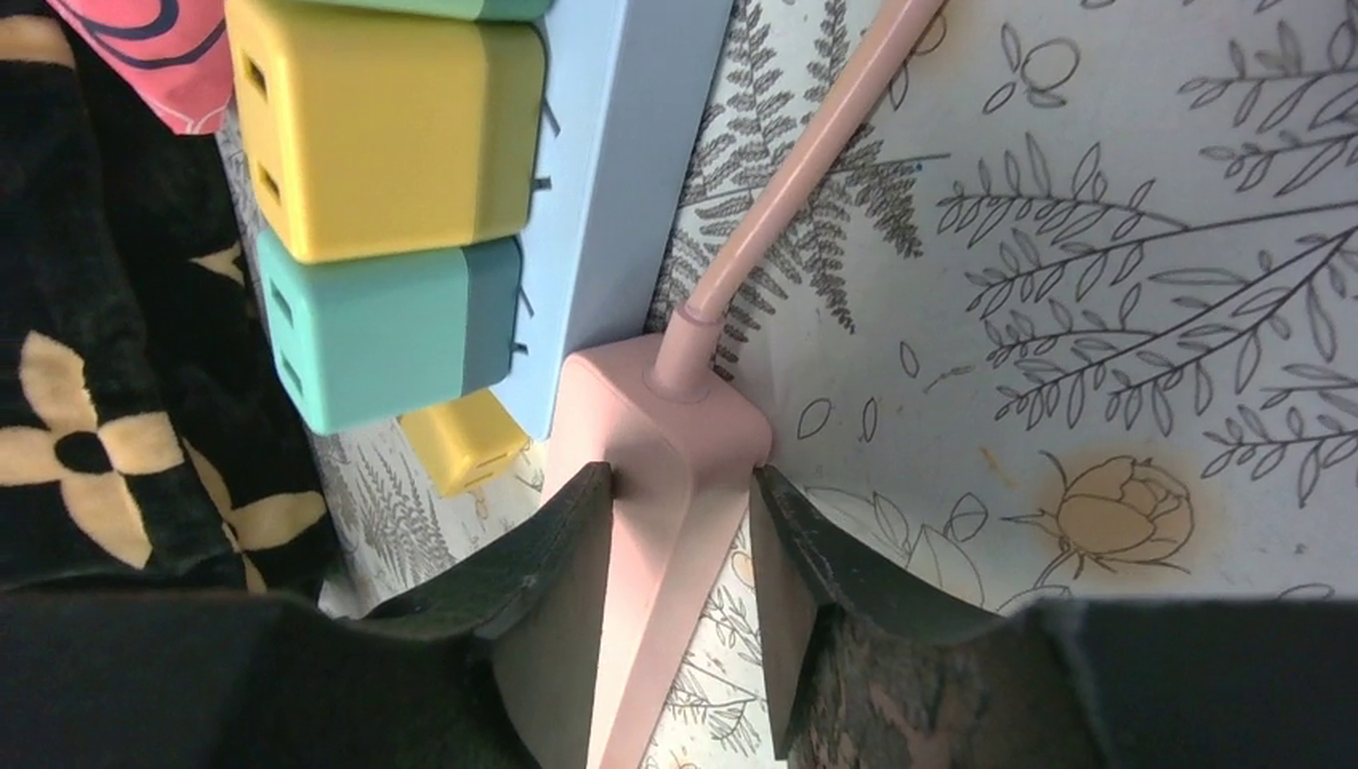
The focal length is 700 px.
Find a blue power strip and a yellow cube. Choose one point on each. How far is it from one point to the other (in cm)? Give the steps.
Blue power strip: pixel (634, 48), depth ≈ 11.8 cm
Yellow cube: pixel (388, 100), depth ≈ 11.2 cm
Difference across the image ≈ 4.1 cm
Depth difference = 11.8 − 11.2 = 0.6 cm
Distance = √(difference across the image² + depth difference²) = √(4.1² + 0.6²) = 4.1 cm
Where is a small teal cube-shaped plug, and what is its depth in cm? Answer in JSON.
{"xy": [388, 324], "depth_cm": 13.9}
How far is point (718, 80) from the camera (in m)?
0.134
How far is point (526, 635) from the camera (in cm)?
6.6
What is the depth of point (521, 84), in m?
0.125
